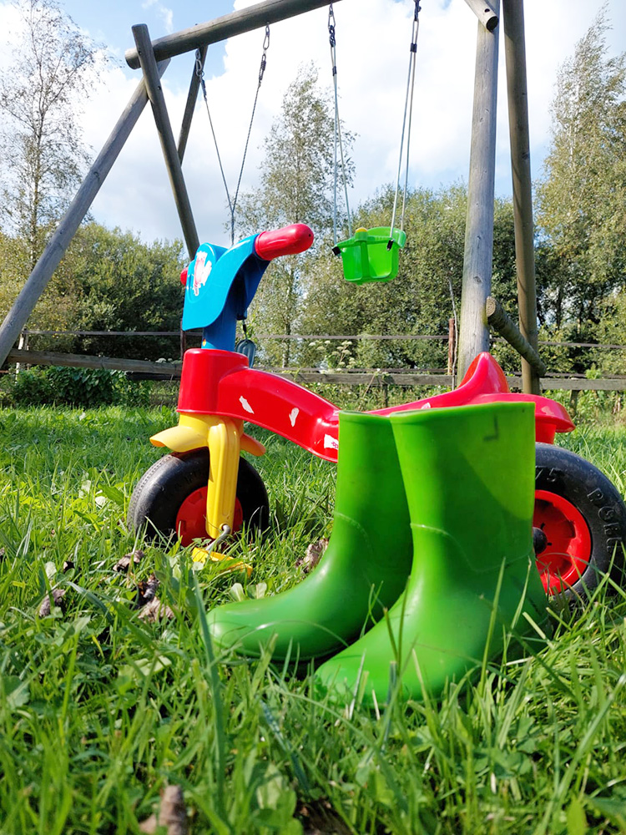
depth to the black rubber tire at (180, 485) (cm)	79.3
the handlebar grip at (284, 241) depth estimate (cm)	77.7
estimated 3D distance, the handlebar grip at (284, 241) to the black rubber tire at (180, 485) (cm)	27.7
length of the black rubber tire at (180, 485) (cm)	14.3
